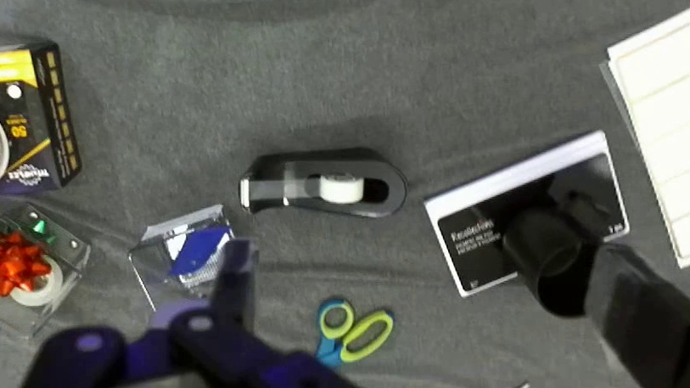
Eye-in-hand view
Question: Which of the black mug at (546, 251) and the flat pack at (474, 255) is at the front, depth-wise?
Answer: The black mug.

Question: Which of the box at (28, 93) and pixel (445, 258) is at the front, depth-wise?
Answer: The box at (28, 93).

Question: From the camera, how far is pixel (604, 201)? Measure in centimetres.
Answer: It's 69.1 centimetres away.

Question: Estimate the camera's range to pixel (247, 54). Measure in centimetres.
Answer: 60.9 centimetres or so.

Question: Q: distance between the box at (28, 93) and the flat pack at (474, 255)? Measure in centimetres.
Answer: roughly 47.7 centimetres

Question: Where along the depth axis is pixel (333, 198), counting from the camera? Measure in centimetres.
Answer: It's about 60.3 centimetres away.

